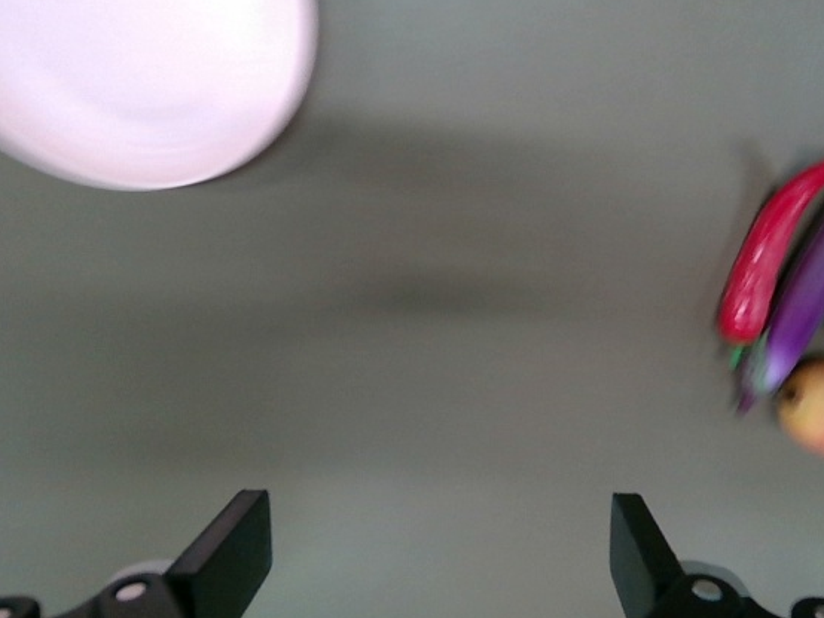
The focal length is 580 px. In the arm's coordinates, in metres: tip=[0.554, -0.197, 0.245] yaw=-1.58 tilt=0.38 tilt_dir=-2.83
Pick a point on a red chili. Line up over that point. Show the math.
Red chili: pixel (750, 287)
Spot straight below the gripper: (415, 218)
Error right in the picture ≈ 0.241 m
Error up in the picture ≈ -0.059 m
Picture right, in the arm's axes = (cos(yaw), sin(yaw)) = (cos(-1.58), sin(-1.58)) = (-0.009, -1.000)
Picture up, in the arm's axes = (-sin(yaw), cos(yaw)) = (1.000, -0.009)
Move = error right × picture right + error up × picture up = 0.241 × (-0.009, -1.000) + (-0.059) × (1.000, -0.009) = (-0.061, -0.240) m
New position = tip + move = (0.554, -0.197) + (-0.061, -0.240) = (0.493, -0.437) m
Distance to move = √((-0.061)² + (-0.240)²) = 0.248 m
Already lined up (within 0.02 m)? 0.248 ≥ 0.02, so no
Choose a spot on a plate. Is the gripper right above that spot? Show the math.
Plate: pixel (158, 43)
Spot straight below the gripper: (415, 218)
Error right in the picture ≈ -0.140 m
Error up in the picture ≈ 0.115 m
Picture right, in the arm's axes = (cos(yaw), sin(yaw)) = (cos(-1.58), sin(-1.58)) = (-0.009, -1.000)
Picture up, in the arm's axes = (-sin(yaw), cos(yaw)) = (1.000, -0.009)
Move = error right × picture right + error up × picture up = -0.140 × (-0.009, -1.000) + 0.115 × (1.000, -0.009) = (0.116, 0.139) m
New position = tip + move = (0.554, -0.197) + (0.116, 0.139) = (0.670, -0.058) m
Distance to move = √(0.116² + 0.139²) = 0.181 m
Lined up (within 0.02 m)? 0.181 ≥ 0.02, so no
